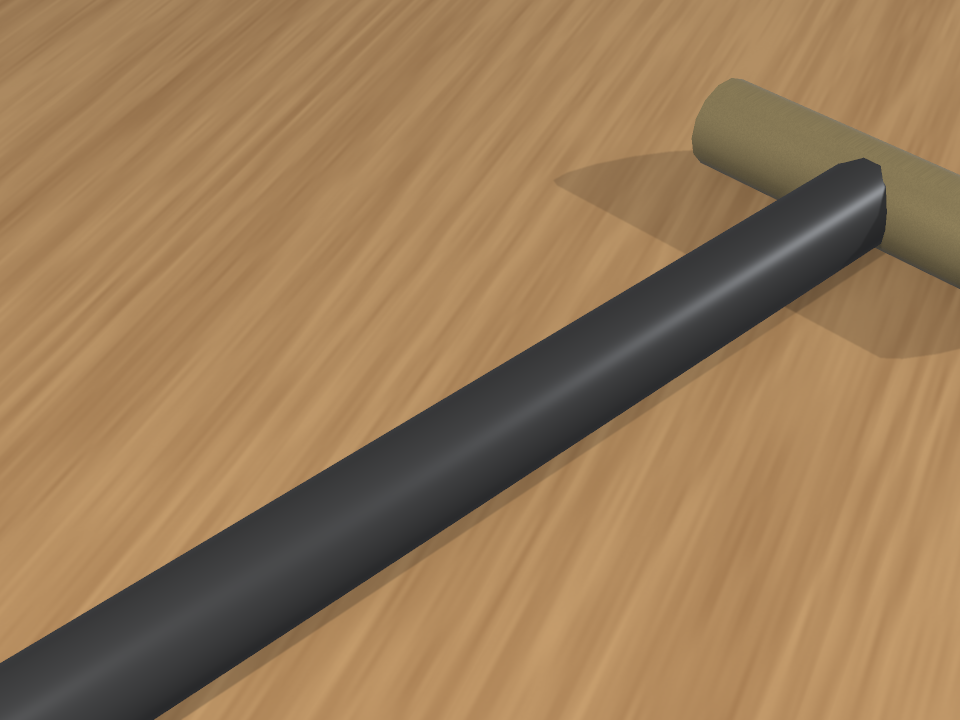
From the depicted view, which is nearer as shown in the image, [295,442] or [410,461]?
[410,461]

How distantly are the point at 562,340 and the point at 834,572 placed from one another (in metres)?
0.08

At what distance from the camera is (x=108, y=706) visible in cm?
29.8

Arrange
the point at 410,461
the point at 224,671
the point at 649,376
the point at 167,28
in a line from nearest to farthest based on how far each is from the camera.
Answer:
the point at 224,671 < the point at 410,461 < the point at 649,376 < the point at 167,28

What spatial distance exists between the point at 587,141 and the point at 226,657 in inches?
9.19

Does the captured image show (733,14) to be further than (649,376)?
Yes

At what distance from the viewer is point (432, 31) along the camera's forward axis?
0.55 metres

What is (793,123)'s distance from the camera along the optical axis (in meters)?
0.45

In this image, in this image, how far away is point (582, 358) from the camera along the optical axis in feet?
1.21

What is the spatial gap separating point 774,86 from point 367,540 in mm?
255

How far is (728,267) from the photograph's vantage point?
0.40 meters

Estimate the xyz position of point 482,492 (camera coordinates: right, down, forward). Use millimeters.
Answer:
(1, 29, 352)

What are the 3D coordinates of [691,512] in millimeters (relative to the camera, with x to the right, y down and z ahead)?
(48, 34, 365)

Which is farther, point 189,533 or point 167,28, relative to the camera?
point 167,28

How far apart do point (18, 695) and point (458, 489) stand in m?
0.10

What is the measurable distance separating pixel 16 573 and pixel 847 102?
11.75 inches

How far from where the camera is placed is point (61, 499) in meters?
0.37

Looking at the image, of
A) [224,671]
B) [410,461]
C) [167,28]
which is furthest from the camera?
[167,28]

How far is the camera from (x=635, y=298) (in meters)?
0.39

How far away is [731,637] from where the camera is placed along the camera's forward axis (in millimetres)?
335

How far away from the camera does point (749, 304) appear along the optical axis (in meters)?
0.40

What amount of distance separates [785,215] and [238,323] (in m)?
0.14

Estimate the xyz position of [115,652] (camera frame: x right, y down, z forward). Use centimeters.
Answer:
(-6.8, 5.4, 30.1)
